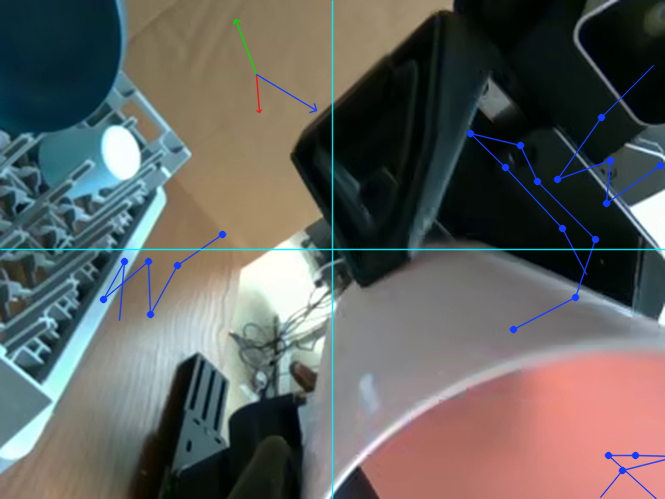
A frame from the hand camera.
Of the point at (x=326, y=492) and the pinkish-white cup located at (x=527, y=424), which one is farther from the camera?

the pinkish-white cup located at (x=527, y=424)

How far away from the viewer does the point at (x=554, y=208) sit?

19 cm

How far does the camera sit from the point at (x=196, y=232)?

90 cm

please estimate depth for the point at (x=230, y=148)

93 cm

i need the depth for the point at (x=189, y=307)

75 cm

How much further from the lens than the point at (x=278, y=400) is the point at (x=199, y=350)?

24 cm

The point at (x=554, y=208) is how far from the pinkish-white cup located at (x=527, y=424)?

8 cm

